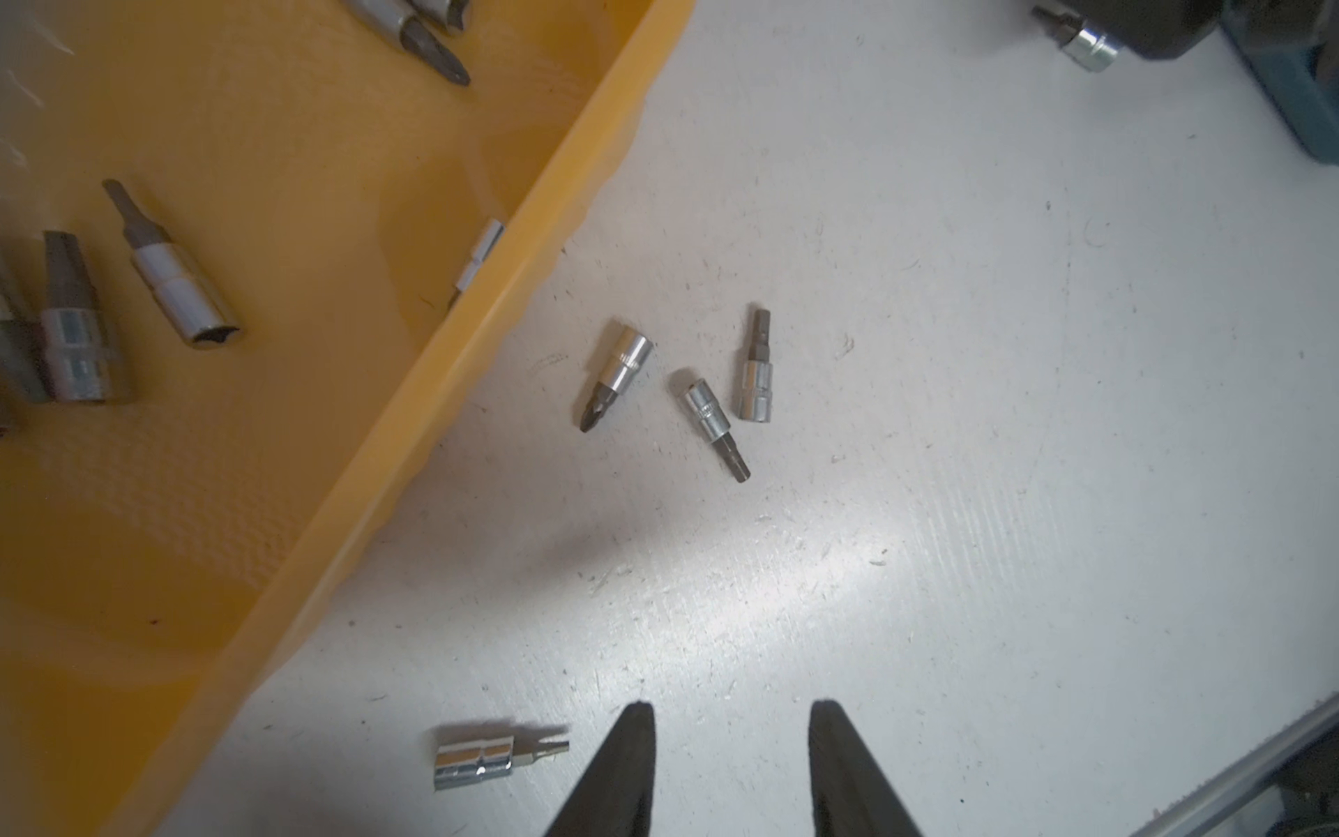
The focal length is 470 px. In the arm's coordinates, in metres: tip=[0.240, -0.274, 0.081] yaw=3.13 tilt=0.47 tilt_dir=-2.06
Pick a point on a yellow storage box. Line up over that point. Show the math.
Yellow storage box: pixel (506, 289)
Spot straight below the gripper: (648, 585)
Gap right in the image: about -0.033 m
Gap up in the image: about 0.075 m
Image right, in the arm's axes = (cos(yaw), sin(yaw)) = (cos(3.13), sin(3.13)) = (-1.000, 0.012)
Image up, in the arm's axes = (-sin(yaw), cos(yaw)) = (-0.012, -1.000)
Move = gap right * image right + gap up * image up = -0.033 * (-1.000, 0.012) + 0.075 * (-0.012, -1.000) = (0.032, -0.075) m
New position = tip + move = (0.240, -0.274) + (0.032, -0.075) = (0.272, -0.349) m
Length of the move = sqrt(0.032^2 + (-0.075)^2) = 0.082 m
Already lined up (within 0.02 m)? 0.082 >= 0.02, so no
